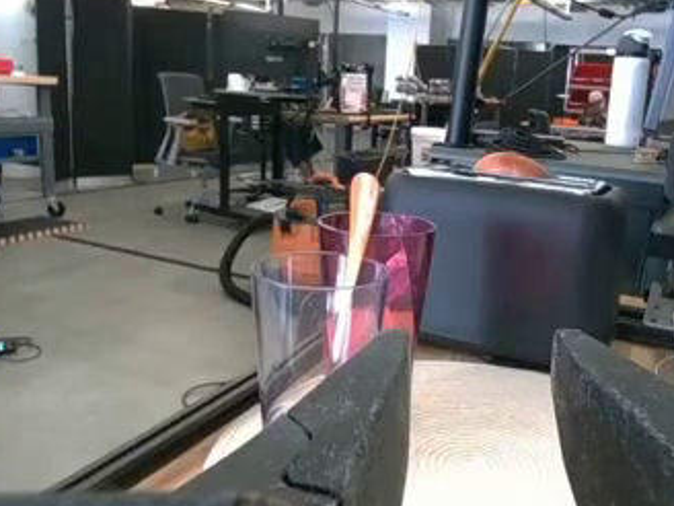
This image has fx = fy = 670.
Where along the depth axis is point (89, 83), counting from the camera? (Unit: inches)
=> The camera is 202.6 inches from point (89, 83).
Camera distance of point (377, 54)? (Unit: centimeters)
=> 556.1 centimeters or so.
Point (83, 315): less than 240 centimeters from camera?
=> no
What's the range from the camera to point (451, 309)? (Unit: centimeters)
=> It's about 66.4 centimeters away.
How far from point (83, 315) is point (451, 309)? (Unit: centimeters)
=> 298.4 centimeters
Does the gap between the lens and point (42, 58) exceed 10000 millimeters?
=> no
